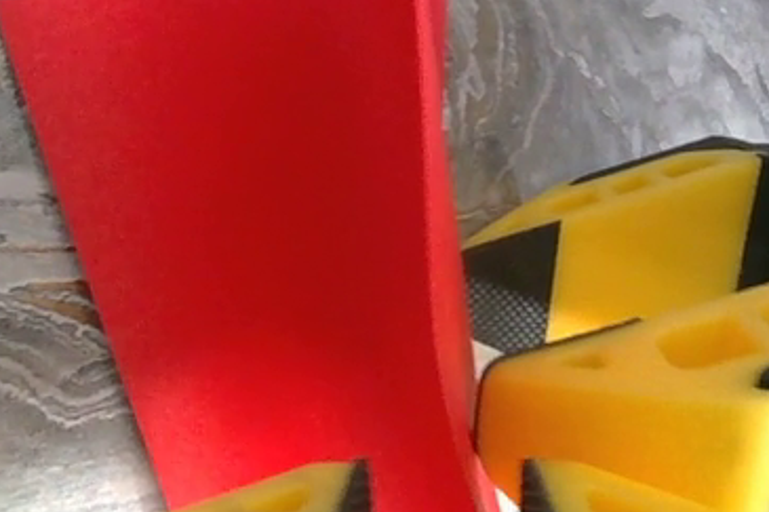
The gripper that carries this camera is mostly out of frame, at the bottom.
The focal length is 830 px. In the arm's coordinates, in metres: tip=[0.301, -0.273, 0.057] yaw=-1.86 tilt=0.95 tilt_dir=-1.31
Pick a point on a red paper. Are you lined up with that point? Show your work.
Red paper: at (239, 114)
Going straight down, the gripper lands at: (242, 441)
Offset right in the image ≈ -0.003 m
Offset up in the image ≈ 0.046 m
Image right, in the arm's axes = (cos(yaw), sin(yaw)) = (cos(-1.86), sin(-1.86)) = (-0.285, -0.958)
Image up, in the arm's axes = (-sin(yaw), cos(yaw)) = (0.958, -0.285)
Move = offset right × image right + offset up × image up = -0.003 × (-0.285, -0.958) + 0.046 × (0.958, -0.285) = (0.045, -0.010) m
Target = tip + move = (0.301, -0.273) + (0.045, -0.010) = (0.346, -0.283) m
Length of the move = √(0.045² + (-0.010)²) = 0.046 m
Lined up (within 0.02 m)? 0.046 ≥ 0.02, so no
